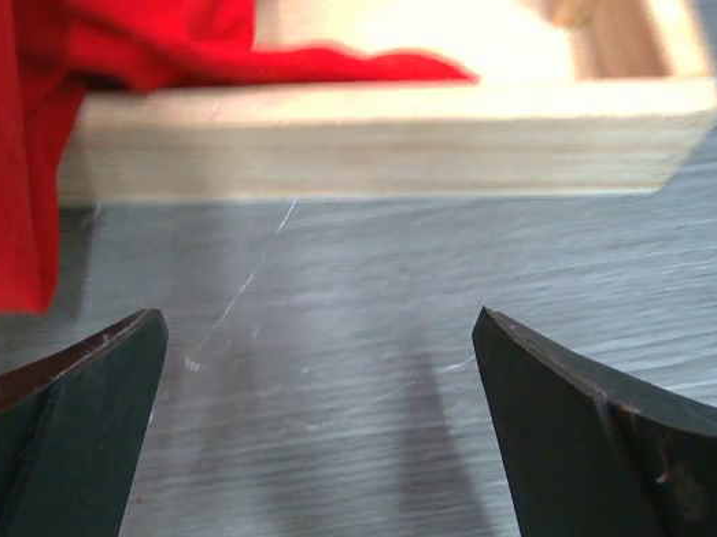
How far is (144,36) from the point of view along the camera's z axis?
0.174 m

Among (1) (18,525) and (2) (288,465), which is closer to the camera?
(1) (18,525)

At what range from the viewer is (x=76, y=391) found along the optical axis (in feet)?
0.315

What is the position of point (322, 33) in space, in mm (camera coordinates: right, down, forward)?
(-19, -122, 276)

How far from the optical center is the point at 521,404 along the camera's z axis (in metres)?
0.119

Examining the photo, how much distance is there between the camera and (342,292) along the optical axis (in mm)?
216

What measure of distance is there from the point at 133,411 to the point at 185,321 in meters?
0.088

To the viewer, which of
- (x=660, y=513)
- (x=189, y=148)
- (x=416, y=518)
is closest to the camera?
(x=660, y=513)

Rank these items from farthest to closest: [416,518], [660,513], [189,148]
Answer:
[189,148] > [416,518] > [660,513]

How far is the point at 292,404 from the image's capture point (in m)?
0.197

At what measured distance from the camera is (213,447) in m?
0.191

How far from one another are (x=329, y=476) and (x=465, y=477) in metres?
0.046

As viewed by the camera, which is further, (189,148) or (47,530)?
(189,148)

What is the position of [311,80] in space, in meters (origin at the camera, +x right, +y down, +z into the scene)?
(-0.018, -0.072, 0.203)

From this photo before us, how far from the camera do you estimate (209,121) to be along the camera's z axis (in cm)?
19.7

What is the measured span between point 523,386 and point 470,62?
0.637ft

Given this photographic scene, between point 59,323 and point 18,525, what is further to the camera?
point 59,323

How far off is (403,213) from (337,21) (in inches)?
4.74

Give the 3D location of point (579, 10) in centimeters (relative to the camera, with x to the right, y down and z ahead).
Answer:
(10.7, -12.5, 26.3)

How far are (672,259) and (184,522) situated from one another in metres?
0.209

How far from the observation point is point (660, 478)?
71 mm

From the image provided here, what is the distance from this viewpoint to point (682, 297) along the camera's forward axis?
21.4 centimetres

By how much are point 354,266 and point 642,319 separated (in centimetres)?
11.2
